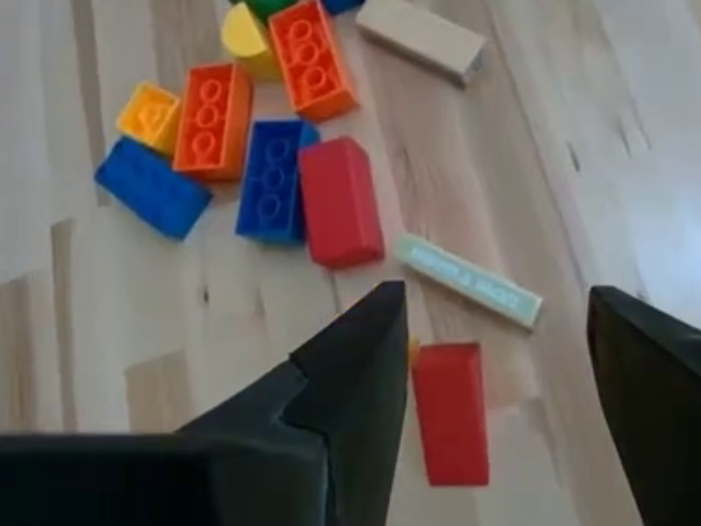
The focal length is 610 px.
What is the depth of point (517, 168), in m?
0.31
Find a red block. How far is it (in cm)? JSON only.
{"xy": [345, 239], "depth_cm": 29.3}
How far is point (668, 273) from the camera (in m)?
0.28
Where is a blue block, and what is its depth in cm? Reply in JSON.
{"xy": [155, 191], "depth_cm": 33.6}
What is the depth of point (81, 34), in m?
0.41
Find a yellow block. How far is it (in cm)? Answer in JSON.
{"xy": [245, 36], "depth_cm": 34.0}
